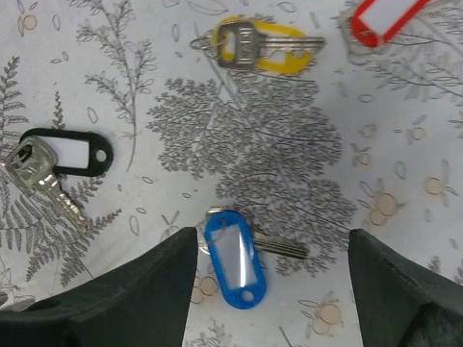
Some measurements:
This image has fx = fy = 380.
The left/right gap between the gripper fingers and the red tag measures 59 mm right.
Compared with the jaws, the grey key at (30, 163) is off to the left.
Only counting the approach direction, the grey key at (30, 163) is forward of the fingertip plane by 49 mm.
